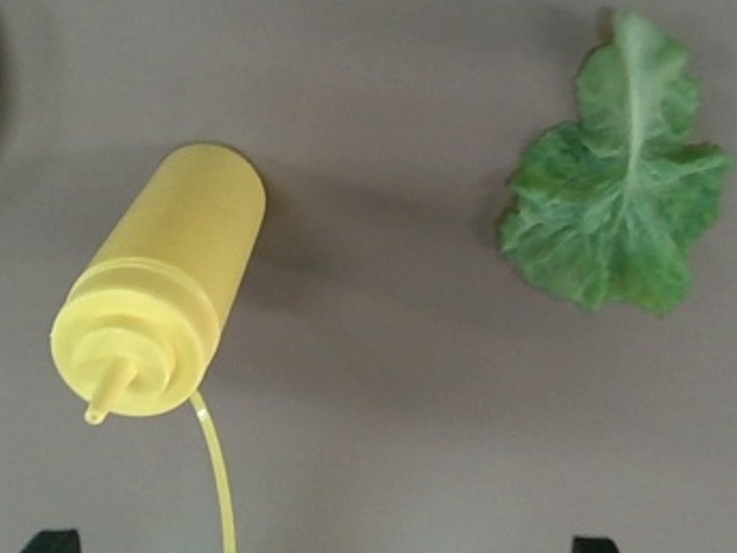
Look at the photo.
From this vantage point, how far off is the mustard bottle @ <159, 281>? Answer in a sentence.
The mustard bottle @ <159, 281> lies at roughly 12.9 inches from the camera.
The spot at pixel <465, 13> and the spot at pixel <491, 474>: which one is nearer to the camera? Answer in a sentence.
In this photo, of the spot at pixel <465, 13> and the spot at pixel <491, 474>, the one closer to the camera is the spot at pixel <465, 13>.
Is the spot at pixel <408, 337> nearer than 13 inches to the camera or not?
No
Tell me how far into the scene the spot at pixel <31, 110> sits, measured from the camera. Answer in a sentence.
Seen from the camera, the spot at pixel <31, 110> lies at a depth of 18.0 inches.
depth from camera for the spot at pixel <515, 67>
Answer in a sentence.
The camera is separated from the spot at pixel <515, 67> by 16.8 inches.
